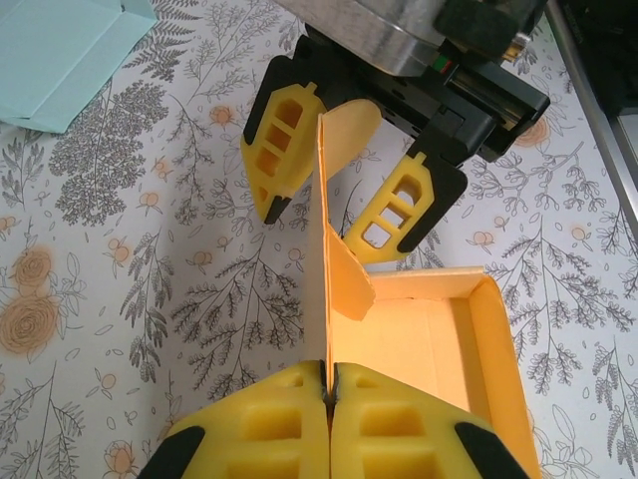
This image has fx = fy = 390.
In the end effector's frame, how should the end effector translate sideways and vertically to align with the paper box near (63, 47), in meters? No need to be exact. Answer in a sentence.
It's 0.25 m to the left and 0.08 m up in the gripper's frame.

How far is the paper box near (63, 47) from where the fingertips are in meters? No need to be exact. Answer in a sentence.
The paper box near (63, 47) is located 0.43 m from the end effector's fingertips.

